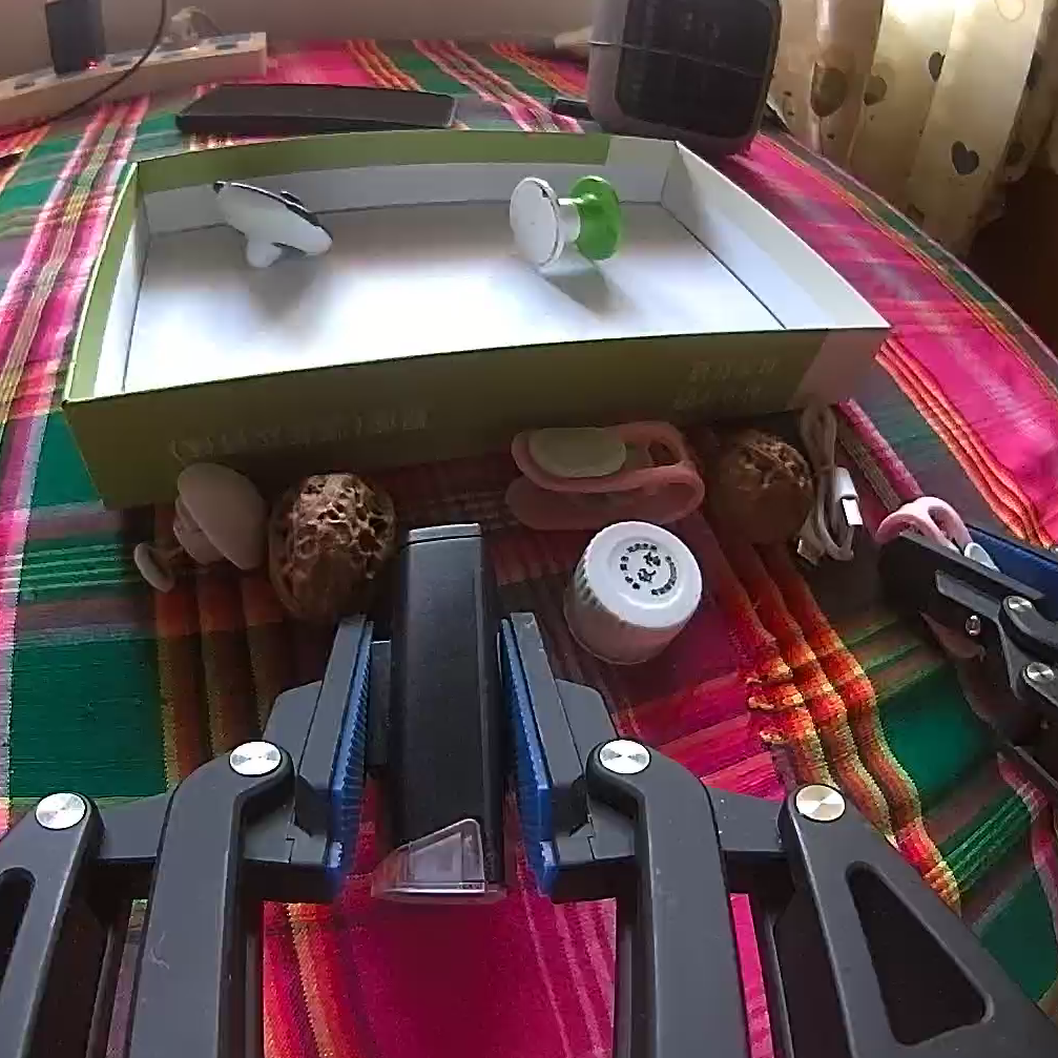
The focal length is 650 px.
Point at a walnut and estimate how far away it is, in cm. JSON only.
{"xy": [331, 524], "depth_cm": 12.0}
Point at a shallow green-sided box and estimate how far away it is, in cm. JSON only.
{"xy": [262, 344], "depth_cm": 19.1}
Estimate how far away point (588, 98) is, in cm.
35.1
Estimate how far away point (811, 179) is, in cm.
37.5
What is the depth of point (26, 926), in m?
0.04
